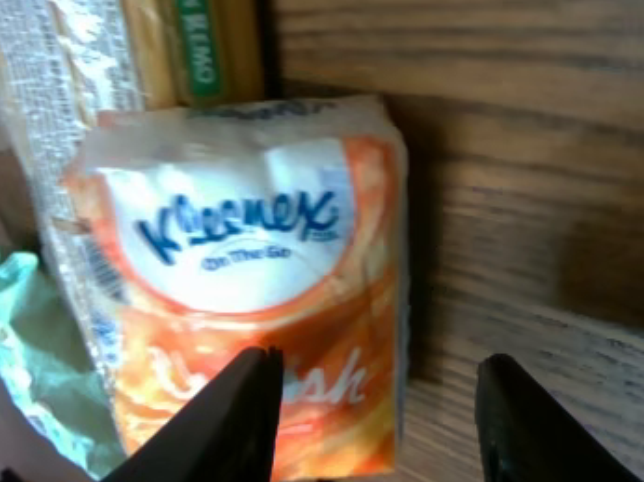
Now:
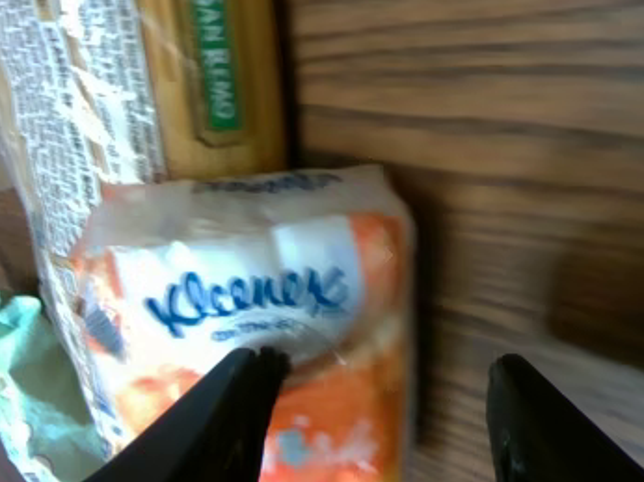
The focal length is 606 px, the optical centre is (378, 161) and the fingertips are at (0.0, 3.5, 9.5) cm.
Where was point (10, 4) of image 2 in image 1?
out of view
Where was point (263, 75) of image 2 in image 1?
[243, 46]
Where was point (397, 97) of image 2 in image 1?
[371, 76]
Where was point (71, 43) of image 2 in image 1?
[55, 11]
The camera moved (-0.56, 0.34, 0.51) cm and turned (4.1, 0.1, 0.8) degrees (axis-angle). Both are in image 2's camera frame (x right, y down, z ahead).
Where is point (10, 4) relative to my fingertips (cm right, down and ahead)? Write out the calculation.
In image 1: out of view, so can't triangulate
Depth: about 10.7 cm
Right of the camera = (x - centre x) * depth / focal length = (10 - 378) * 10.7 / 606 = -6.5 cm
Down from the camera = (y - centre y) * depth / focal length = (4 - 161) * 10.7 / 606 = -2.8 cm
Offset = (right, down, depth) - fingertips = (-6.5, -2.8, 10.7) - (0.0, 3.5, 9.5) = (-6.5, -6.3, 1.2) cm
Is that point where the fingertips would close? no
